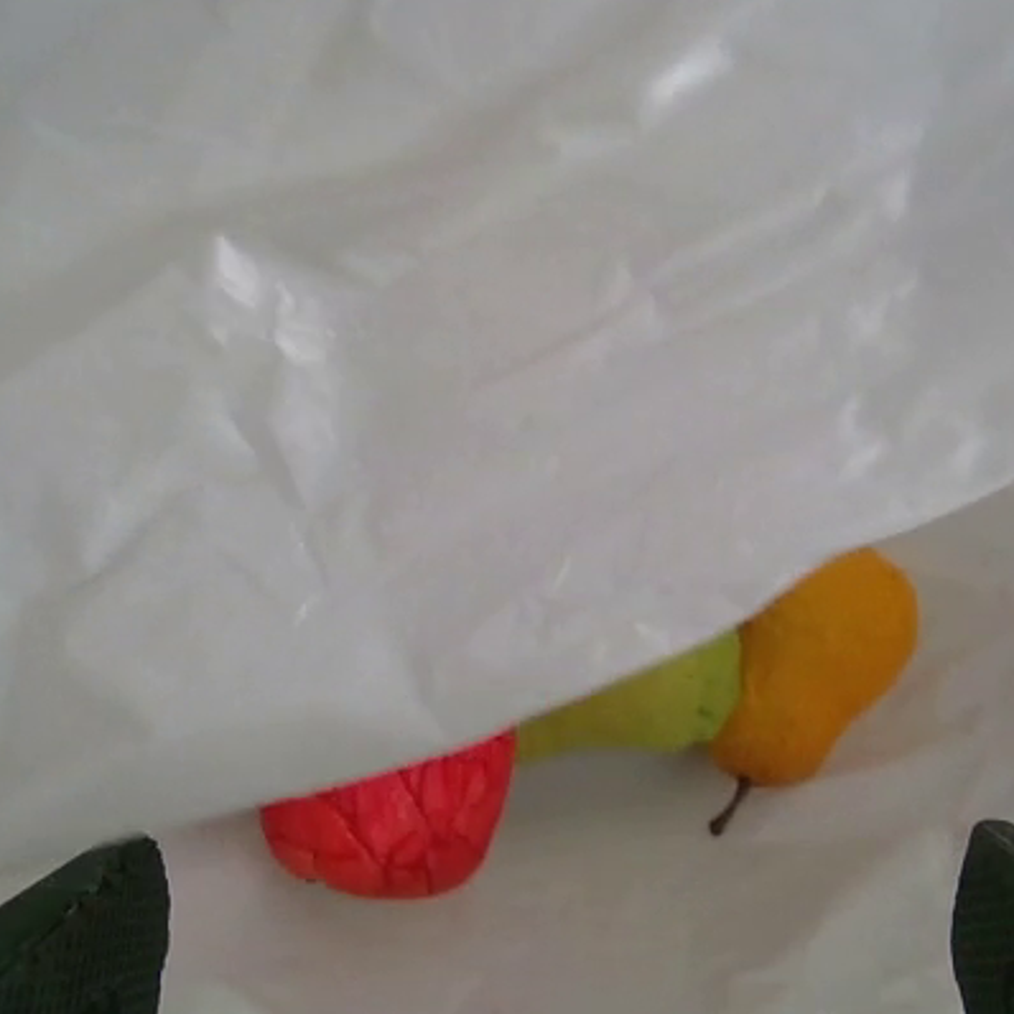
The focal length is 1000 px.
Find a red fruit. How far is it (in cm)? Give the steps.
Location: (406, 831)
Edge pixels: (288, 869), (502, 803)
Span in pixels = sqrt((502 - 288)^2 + (869 - 803)^2) = 224 px
Actual span: about 4.8 cm
Depth = focal length * actual span / span in pixels = 1000 * 4.8 / 224 = 21.4 cm
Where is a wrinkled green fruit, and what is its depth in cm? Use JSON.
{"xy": [666, 709], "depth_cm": 25.9}
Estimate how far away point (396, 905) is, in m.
0.255
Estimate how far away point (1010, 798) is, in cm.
28.7
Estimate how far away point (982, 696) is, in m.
0.308
